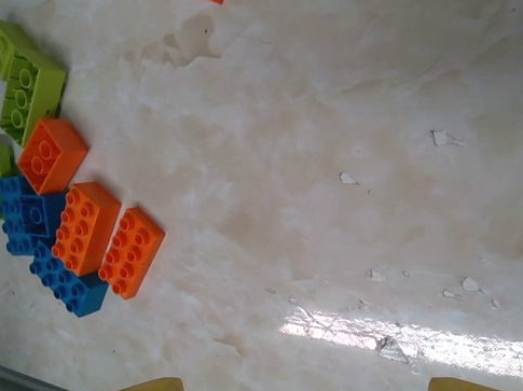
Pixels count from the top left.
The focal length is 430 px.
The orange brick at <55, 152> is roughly 0.039m across.
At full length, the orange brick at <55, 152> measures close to 0.056m.
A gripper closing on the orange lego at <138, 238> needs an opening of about 0.031m.
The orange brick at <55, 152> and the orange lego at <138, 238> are 0.091m apart.
